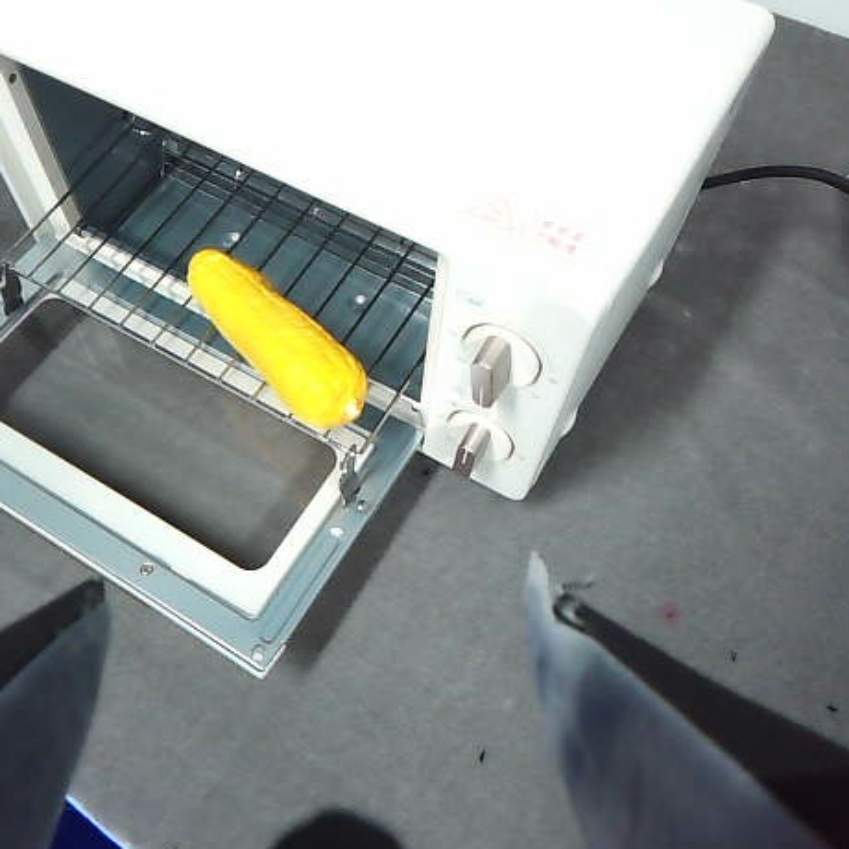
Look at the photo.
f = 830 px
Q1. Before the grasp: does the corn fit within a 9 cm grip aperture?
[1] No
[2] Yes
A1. 2

